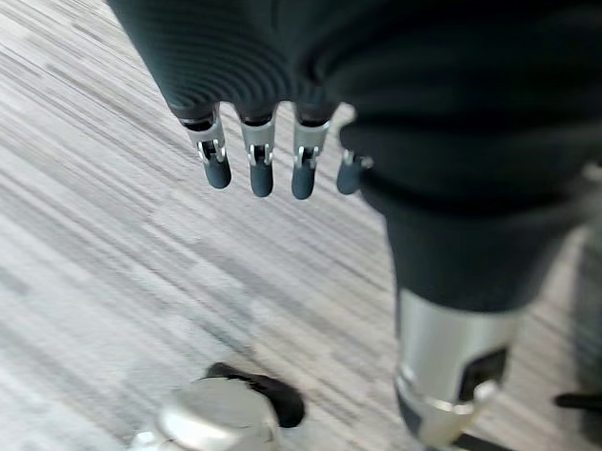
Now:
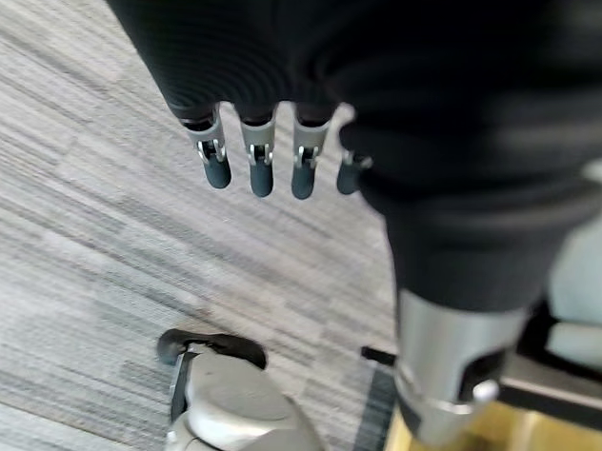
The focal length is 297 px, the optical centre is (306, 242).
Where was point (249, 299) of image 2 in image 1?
[294, 343]
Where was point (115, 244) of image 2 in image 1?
[185, 278]
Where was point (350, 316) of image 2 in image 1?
hidden
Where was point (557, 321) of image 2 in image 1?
out of view
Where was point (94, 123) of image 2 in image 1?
[185, 181]
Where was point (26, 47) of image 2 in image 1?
[145, 125]
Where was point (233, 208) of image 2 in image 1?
[289, 255]
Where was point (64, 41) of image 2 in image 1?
[173, 121]
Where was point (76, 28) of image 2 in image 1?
hidden
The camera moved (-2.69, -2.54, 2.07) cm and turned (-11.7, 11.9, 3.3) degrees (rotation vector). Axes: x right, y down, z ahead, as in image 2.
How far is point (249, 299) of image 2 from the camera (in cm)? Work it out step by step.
In image 1: (294, 343)
Lens distortion: small
Without the rotation = (294, 343) rotated by (11.7, -11.9, -3.3) degrees = (237, 283)
Disparity in y = 283 - 299 = -16 px
Pixels from centre = 283 - 242 = 41 px
Depth = (focal length * move down - pixels from centre * move ahead) / disparity = (297 * (-2.54) - 41 * 2.07) / (-16) = (-754.38 - 84.87) / (-16) = -839.25 / (-16) = 52.5 cm
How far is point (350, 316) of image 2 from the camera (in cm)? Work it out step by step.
In image 1: hidden, so can't triangulate
Depth by eye ~ 59.0 cm
